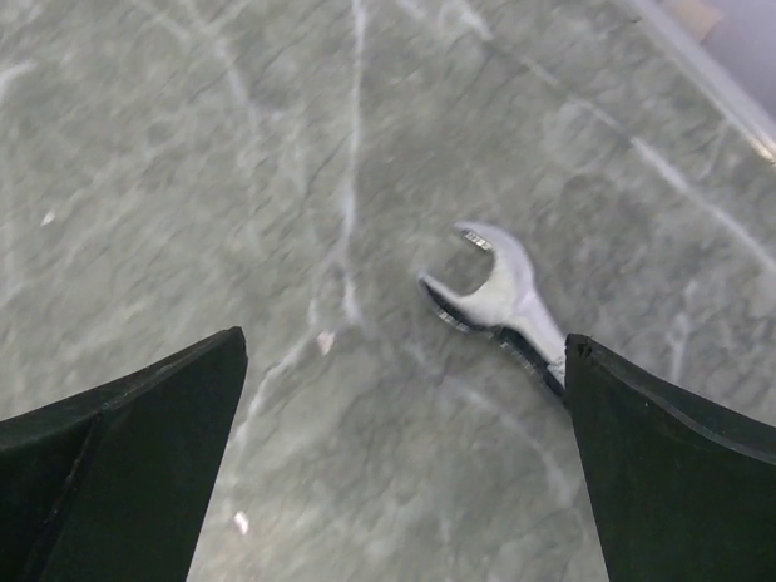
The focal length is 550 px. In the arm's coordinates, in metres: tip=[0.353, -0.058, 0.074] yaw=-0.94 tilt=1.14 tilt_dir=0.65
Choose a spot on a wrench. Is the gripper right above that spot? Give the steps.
Wrench: pixel (503, 311)
Going straight down, the gripper lands at: (417, 370)
Offset right in the picture ~ 0.034 m
Offset up in the picture ~ 0.022 m
Picture right, in the arm's axes = (cos(yaw), sin(yaw)) = (cos(-0.94), sin(-0.94)) = (0.590, -0.808)
Picture up, in the arm's axes = (-sin(yaw), cos(yaw)) = (0.808, 0.590)
Move = offset right * picture right + offset up * picture up = 0.034 * (0.590, -0.808) + 0.022 * (0.808, 0.590) = (0.038, -0.014) m
Target = tip + move = (0.353, -0.058) + (0.038, -0.014) = (0.391, -0.072) m
Distance to move = sqrt(0.038**2 + (-0.014)**2) = 0.040 m
Lined up (within 0.02 m)? 0.040 >= 0.02, so no
